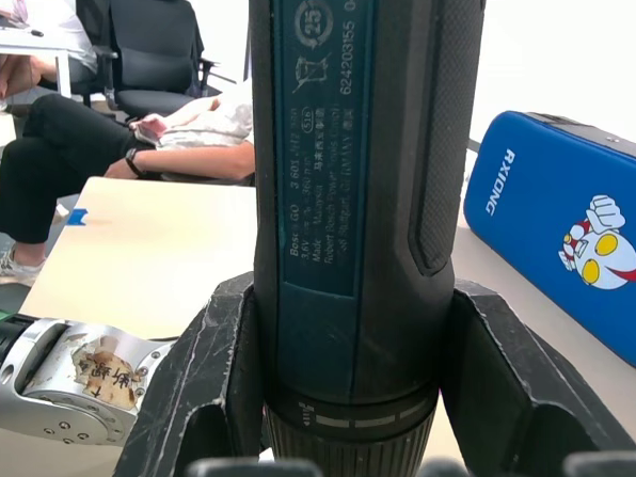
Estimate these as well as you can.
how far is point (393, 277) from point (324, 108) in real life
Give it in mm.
27

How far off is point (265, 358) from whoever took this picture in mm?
77

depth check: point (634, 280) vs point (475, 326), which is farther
point (634, 280)

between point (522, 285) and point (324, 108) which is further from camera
point (522, 285)

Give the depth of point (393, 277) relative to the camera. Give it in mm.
64

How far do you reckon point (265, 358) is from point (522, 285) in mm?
547

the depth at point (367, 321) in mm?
66

